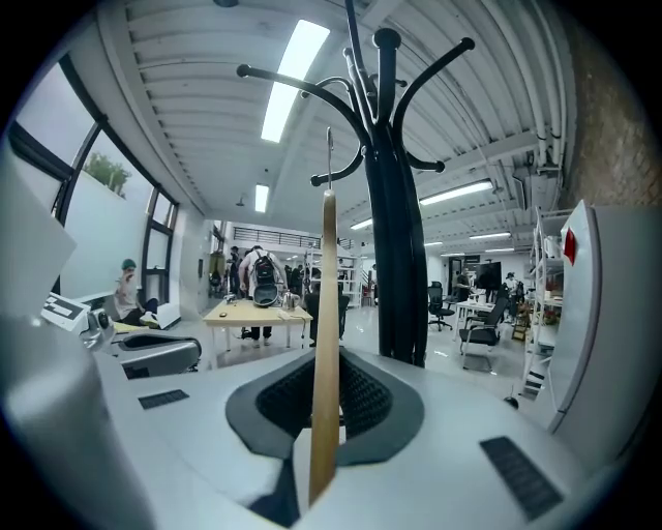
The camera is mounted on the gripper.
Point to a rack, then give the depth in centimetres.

(388, 206), 14 centimeters

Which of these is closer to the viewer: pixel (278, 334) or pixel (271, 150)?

pixel (271, 150)

